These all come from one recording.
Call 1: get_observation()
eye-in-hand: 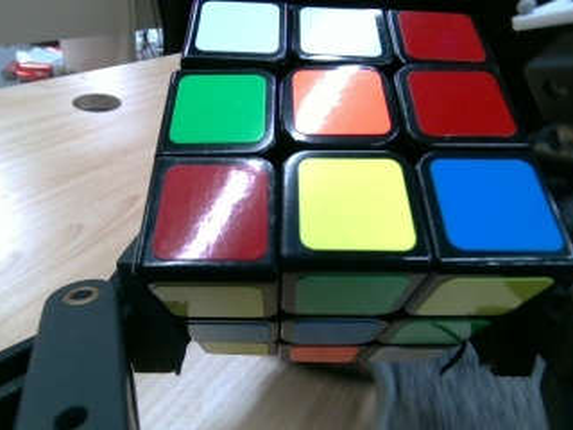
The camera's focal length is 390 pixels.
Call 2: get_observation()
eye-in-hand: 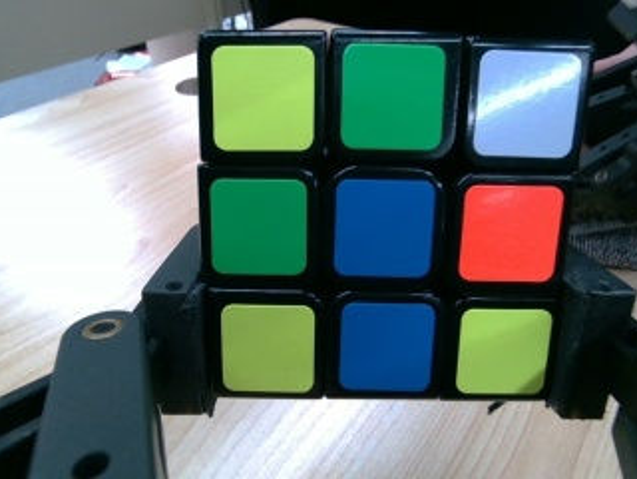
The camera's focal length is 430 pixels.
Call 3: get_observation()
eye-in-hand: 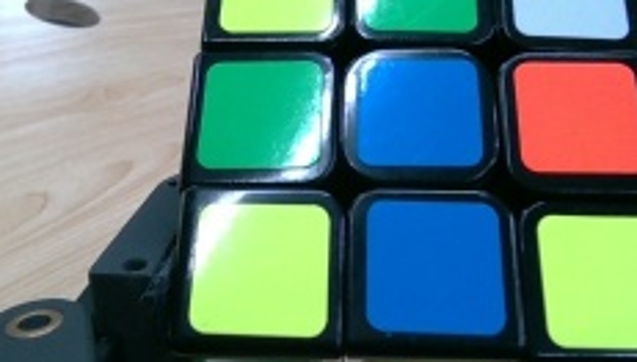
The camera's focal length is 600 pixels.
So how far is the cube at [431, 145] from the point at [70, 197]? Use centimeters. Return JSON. {"answer_cm": 24}
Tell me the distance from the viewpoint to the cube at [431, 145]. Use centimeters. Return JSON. {"answer_cm": 8}
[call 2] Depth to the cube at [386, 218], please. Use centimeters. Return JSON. {"answer_cm": 8}
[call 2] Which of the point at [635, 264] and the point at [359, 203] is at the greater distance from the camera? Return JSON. {"answer": "point at [635, 264]"}
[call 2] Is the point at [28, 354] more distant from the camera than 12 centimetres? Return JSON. {"answer": true}
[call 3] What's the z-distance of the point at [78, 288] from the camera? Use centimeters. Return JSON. {"answer_cm": 24}
